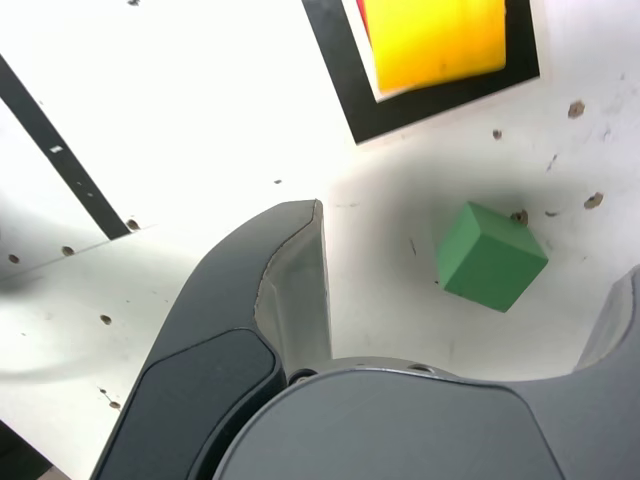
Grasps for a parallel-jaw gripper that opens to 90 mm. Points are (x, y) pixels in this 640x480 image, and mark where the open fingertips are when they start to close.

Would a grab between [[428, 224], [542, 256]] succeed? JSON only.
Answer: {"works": true}

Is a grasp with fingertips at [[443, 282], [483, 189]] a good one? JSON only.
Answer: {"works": true}

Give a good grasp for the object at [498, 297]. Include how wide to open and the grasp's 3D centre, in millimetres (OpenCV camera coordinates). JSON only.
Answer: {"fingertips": [[425, 204], [553, 259]], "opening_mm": 86, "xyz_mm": [102, -5, 228]}

